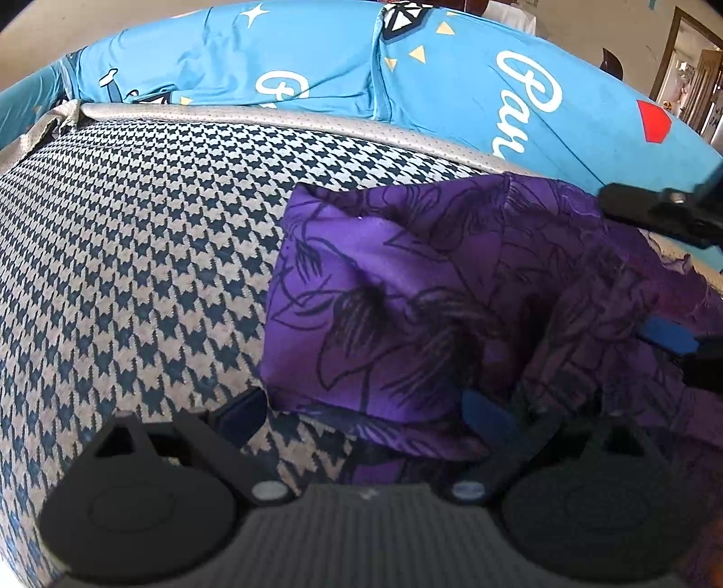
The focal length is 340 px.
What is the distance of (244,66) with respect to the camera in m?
0.341

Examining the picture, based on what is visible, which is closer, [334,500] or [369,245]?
[334,500]

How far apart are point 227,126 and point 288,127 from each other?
0.260ft

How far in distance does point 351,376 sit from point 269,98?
38.7cm

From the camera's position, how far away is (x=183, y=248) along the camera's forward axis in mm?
217

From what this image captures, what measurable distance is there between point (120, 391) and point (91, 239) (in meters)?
0.168

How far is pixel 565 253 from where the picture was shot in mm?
231

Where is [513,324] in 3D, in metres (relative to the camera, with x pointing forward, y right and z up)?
(0.181, 0.083, -0.008)

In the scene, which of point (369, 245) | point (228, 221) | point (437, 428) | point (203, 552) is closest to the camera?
point (203, 552)

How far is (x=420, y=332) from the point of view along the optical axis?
0.147m

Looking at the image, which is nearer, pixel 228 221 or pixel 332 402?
pixel 332 402

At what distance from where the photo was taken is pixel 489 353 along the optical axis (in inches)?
5.85

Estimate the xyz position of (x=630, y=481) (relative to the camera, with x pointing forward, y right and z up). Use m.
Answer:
(0.049, 0.056, -0.037)

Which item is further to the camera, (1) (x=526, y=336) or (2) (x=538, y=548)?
(1) (x=526, y=336)

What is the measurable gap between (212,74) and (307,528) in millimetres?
522

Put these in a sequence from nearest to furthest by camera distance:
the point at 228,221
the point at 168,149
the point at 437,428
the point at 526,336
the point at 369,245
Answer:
the point at 437,428 → the point at 369,245 → the point at 526,336 → the point at 228,221 → the point at 168,149

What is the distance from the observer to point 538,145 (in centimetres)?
31.5

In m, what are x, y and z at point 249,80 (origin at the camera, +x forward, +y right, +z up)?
(0.351, -0.157, 0.306)

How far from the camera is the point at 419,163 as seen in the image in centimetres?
31.2

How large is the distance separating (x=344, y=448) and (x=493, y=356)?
0.266 ft

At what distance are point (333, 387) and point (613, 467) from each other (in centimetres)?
11.3

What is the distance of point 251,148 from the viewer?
309mm

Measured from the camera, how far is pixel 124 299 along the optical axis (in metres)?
0.184
